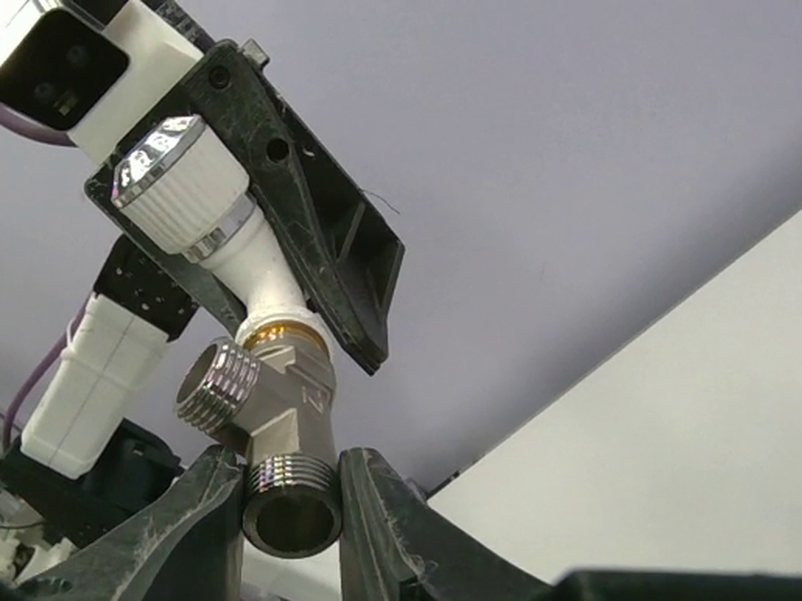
**If a hook dragged the metal fitting horizontally until it lined up with the picture's centre, would it move left or right?**
right

**If the photo were rotated a quarter turn clockwise, would the metal fitting end up nearer the bottom or top?**
top

